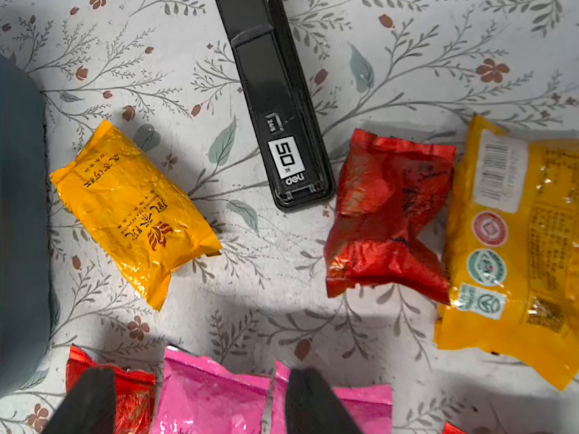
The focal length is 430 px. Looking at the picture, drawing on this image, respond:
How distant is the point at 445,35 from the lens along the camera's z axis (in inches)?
10.93

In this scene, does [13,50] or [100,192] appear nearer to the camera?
[100,192]

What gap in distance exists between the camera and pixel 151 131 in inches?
11.55

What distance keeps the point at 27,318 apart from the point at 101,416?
214mm

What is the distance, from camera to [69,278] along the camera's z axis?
0.287m

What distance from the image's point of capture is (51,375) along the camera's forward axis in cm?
28.0

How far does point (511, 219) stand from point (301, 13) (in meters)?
0.173

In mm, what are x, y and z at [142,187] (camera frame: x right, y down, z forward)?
(-91, -17, 251)

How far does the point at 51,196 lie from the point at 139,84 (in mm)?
103

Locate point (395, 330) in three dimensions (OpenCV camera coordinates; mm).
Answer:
(54, 55, 262)

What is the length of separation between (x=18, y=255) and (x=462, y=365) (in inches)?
10.12

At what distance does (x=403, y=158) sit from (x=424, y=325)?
0.279 feet

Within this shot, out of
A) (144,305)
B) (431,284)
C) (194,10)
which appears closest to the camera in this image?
(431,284)

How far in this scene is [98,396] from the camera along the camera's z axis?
0.078m

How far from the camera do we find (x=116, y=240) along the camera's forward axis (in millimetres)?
241

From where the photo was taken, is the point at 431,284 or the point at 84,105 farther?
the point at 84,105

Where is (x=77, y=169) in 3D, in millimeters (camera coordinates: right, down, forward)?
(-136, -28, 252)

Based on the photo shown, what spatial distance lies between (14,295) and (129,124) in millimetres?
131

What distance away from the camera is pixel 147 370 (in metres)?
0.273

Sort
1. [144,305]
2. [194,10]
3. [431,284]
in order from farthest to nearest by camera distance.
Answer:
1. [194,10]
2. [144,305]
3. [431,284]

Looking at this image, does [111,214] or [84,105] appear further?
[84,105]

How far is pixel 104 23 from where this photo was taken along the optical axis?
31.1cm

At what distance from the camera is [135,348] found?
0.275m
